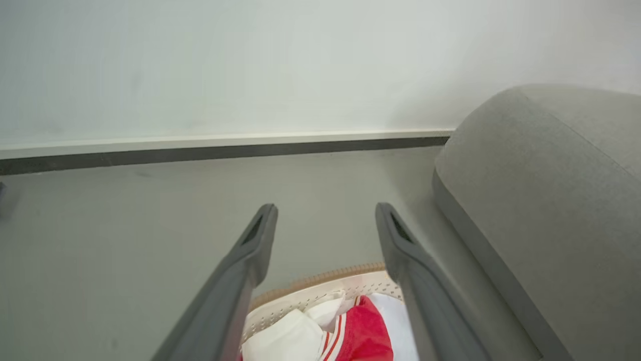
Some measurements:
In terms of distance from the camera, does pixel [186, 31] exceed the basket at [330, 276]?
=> yes
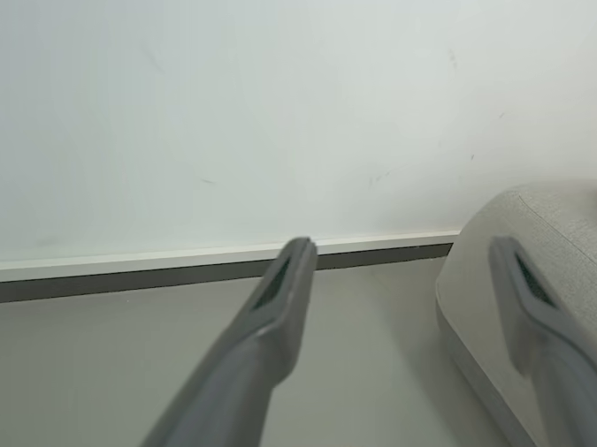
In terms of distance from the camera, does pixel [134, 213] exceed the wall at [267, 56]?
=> yes
